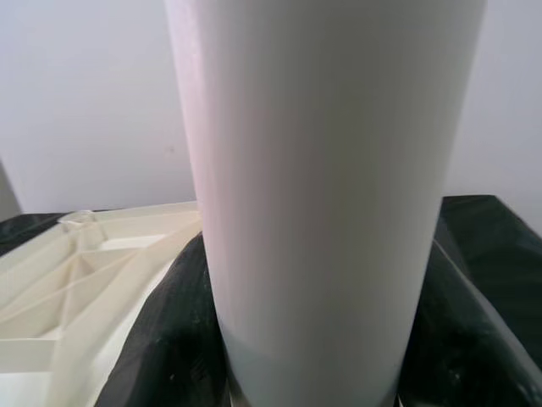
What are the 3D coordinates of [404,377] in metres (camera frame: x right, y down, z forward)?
(0.024, 0.033, 0.062)

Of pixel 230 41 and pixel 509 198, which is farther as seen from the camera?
pixel 509 198

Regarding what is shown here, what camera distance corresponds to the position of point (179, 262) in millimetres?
70

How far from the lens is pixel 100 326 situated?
337 millimetres

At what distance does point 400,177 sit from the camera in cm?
5.4

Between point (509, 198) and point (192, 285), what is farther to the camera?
point (509, 198)

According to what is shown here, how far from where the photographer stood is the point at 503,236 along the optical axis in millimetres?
496

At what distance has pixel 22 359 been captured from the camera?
0.994 feet

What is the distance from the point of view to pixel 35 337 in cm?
34.3

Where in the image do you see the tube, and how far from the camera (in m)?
(326, 195), 0.053 m

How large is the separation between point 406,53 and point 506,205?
23.46 inches

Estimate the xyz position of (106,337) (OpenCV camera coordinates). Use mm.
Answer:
(-158, 134, 326)

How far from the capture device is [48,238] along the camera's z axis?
1.759 ft

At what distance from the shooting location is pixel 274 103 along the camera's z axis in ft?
0.161

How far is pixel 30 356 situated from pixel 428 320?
36.3 centimetres

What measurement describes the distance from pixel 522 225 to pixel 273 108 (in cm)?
60.1

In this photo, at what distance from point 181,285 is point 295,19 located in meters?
0.048
